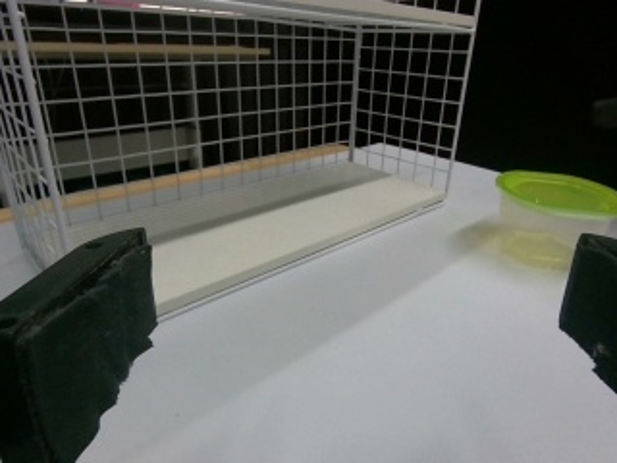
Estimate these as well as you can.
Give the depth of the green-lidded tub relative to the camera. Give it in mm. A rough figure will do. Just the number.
338
